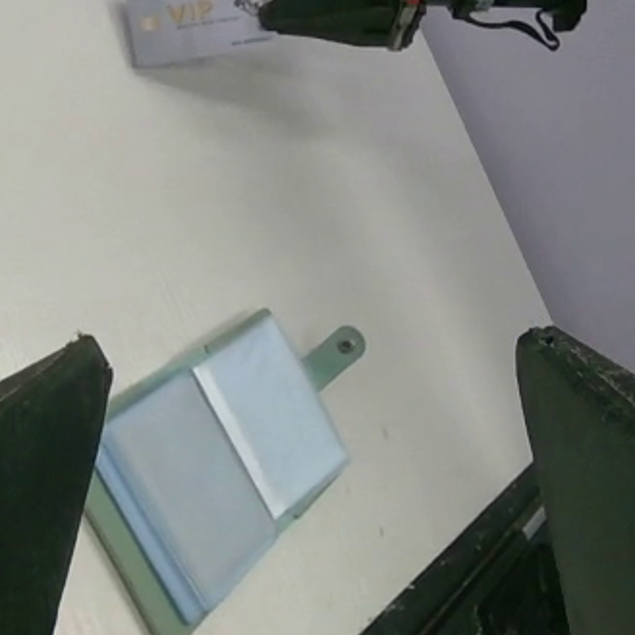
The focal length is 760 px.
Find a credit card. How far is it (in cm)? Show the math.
Location: (188, 18)
Endpoints: (130, 27), (258, 8)
Size in pixels = sqrt((258 - 130)^2 + (27 - 8)^2) = 129 px
Actual size ≈ 7.8 cm
Distance from the camera = focal length * actual size / size in pixels = 760 * 7.8 / 129 = 46.0 cm
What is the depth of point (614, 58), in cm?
79.8
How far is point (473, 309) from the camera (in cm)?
68.6
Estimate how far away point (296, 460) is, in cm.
40.2
